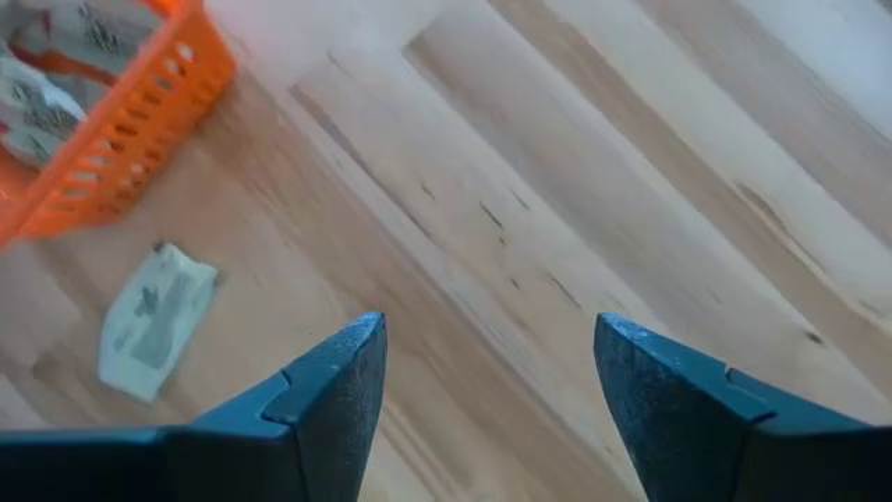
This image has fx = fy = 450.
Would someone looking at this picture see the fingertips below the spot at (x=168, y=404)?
No.
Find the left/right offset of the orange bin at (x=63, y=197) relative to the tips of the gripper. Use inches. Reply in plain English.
The arm's lateral step to align the jaws with the orange bin at (x=63, y=197) is 6 inches left.
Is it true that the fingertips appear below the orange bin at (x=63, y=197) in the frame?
Yes.
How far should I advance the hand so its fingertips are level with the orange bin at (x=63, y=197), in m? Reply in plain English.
In the gripper's forward direction, the gap from the tips to the orange bin at (x=63, y=197) measures 0.05 meters.
